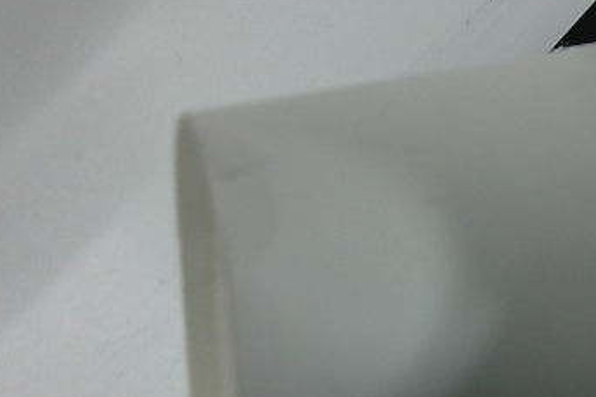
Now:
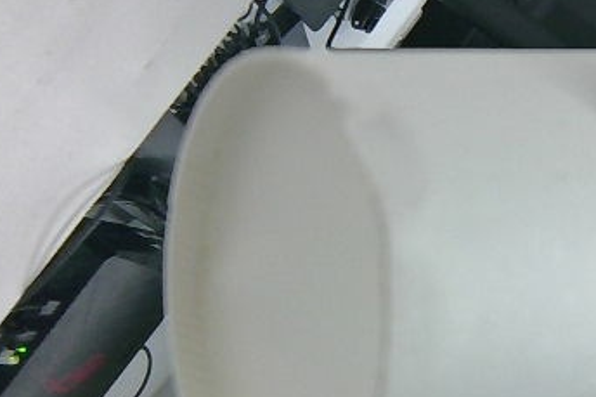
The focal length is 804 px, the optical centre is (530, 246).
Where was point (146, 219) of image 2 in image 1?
hidden
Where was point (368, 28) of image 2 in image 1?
hidden
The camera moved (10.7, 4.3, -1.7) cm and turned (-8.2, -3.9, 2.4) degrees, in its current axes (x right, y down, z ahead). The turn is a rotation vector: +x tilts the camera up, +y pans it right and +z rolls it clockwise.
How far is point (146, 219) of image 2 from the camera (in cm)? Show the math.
Match in image 1: hidden, so can't triangulate
Estimated depth ≈ 67.1 cm
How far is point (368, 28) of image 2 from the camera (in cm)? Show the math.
Match in image 1: hidden, so can't triangulate
Estimated depth ≈ 86.5 cm
